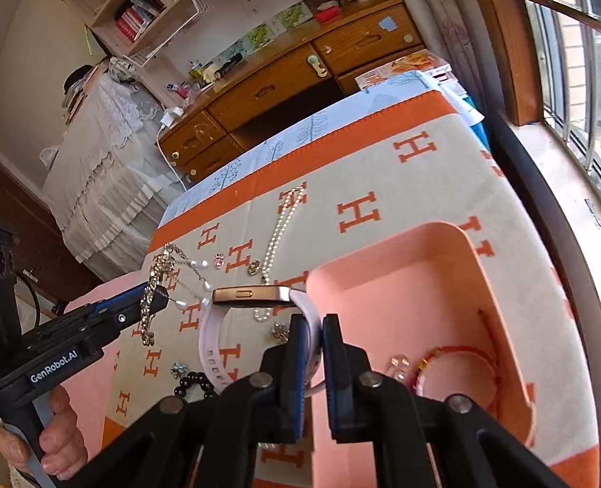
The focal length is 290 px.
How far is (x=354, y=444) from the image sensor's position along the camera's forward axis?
0.176 m

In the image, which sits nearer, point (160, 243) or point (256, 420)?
point (256, 420)

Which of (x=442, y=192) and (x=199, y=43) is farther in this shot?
(x=199, y=43)

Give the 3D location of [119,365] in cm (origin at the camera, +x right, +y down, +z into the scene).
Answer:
(-34.6, 22.8, 43.9)

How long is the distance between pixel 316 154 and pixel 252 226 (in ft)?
0.469

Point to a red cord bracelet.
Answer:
[455, 361]

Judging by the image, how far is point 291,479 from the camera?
0.597 ft

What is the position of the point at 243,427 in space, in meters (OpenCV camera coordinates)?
(-0.014, 0.045, 0.060)

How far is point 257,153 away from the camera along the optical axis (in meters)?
0.561

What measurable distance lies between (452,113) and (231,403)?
0.381 m

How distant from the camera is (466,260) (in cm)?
18.5

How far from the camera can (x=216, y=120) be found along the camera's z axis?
1082 millimetres

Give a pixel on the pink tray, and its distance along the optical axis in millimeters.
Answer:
[473, 263], 167 millimeters

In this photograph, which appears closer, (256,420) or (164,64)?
(256,420)

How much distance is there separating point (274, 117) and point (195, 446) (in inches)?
48.46

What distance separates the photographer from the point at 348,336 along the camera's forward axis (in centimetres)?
23.2

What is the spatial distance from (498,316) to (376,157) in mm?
256

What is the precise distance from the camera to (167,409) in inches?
2.54

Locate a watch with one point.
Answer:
(250, 297)

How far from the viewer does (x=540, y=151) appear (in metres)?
0.554
